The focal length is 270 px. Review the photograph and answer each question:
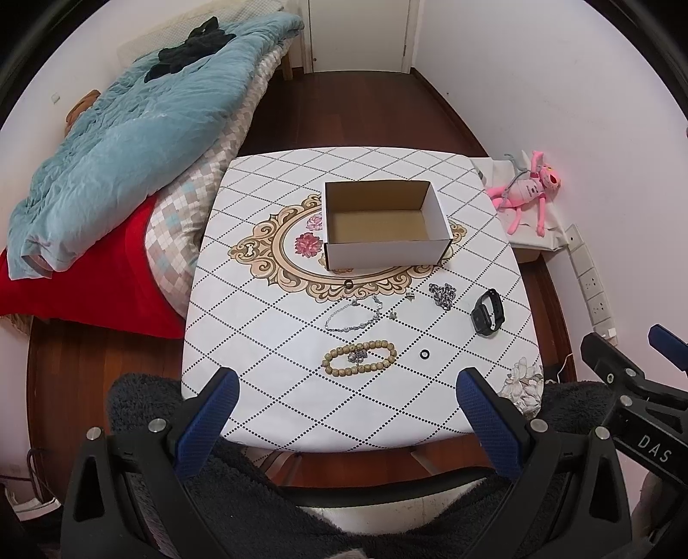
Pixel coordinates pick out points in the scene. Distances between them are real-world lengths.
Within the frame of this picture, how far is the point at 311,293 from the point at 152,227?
33.9 centimetres

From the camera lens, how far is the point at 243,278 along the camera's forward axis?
0.396 m

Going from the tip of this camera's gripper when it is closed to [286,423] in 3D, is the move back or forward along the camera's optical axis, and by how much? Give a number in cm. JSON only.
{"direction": "forward", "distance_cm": 18.1}

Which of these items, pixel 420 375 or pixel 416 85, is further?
pixel 416 85

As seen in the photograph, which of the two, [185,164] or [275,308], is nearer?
[275,308]

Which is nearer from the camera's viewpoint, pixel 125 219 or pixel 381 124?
pixel 125 219

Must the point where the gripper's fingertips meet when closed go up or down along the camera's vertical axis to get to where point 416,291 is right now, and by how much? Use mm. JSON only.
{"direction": "up", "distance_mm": 37}

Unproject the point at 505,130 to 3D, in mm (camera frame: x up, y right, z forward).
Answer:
(753, 740, 891)

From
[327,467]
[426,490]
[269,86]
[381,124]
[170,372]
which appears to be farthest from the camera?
[269,86]

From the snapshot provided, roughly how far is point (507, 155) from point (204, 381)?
129.7cm

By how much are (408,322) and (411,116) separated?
61.42 inches

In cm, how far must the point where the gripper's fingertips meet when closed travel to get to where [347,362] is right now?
22.4

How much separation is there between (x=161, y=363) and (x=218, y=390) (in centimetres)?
94.2

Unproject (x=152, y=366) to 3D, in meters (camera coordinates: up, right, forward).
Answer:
(-0.272, -0.711, 0.756)

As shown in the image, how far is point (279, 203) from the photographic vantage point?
1.505 feet

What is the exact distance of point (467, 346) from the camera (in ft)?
1.165

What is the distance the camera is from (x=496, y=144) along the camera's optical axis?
3.275 ft

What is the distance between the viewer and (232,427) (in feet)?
0.992

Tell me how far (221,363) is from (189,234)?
0.272m

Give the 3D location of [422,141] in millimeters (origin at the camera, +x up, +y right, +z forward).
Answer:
(839, 428, 1250)

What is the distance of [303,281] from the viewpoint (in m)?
0.395

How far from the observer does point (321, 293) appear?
387 mm

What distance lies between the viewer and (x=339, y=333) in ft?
1.191

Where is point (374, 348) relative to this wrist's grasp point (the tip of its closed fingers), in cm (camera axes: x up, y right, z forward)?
(-4.1, 3.9, 22.3)

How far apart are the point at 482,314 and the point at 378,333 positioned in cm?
15.5

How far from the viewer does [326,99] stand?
1.442 metres

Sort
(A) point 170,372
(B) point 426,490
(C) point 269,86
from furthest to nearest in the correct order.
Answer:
(C) point 269,86 > (A) point 170,372 > (B) point 426,490
